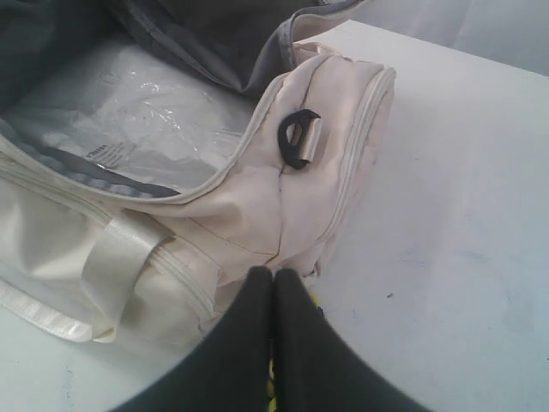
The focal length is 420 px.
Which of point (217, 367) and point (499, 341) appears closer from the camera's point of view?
point (217, 367)

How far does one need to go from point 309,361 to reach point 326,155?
253 millimetres

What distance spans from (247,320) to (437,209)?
0.434 m

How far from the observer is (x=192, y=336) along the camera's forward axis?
33.7 centimetres

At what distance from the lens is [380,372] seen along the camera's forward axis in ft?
1.232

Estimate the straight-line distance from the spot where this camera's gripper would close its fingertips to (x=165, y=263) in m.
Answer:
0.169

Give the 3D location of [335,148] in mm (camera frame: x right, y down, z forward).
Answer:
(47, -31, 320)

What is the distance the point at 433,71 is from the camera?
612mm

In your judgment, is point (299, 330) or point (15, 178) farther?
point (15, 178)

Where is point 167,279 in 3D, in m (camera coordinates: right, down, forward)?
(-0.068, 0.058, 0.271)

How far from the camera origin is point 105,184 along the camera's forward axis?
26.9 cm

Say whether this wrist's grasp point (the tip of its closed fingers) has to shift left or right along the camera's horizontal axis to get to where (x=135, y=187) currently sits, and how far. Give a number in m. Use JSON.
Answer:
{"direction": "left", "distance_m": 0.088}

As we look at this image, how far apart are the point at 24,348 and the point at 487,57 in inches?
29.78

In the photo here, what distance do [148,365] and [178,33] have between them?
33.2 centimetres

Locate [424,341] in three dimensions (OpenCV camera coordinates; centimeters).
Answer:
(13.9, 14.1, 39.3)

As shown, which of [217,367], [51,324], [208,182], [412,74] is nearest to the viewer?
[217,367]

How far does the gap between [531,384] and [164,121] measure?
0.420 metres

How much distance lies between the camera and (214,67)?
438 millimetres

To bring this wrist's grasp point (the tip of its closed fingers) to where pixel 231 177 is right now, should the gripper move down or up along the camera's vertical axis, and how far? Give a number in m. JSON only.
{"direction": "up", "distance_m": 0.039}

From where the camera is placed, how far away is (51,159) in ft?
0.887

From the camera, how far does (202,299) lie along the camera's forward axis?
0.270 meters

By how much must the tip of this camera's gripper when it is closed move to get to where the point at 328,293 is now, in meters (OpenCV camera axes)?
(0.055, 0.070, 0.294)

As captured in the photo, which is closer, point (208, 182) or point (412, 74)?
point (208, 182)

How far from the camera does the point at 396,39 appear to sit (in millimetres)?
651

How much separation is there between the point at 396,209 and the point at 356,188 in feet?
0.559

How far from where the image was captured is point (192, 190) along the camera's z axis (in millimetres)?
263

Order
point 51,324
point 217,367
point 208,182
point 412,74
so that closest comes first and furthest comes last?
point 217,367
point 208,182
point 51,324
point 412,74
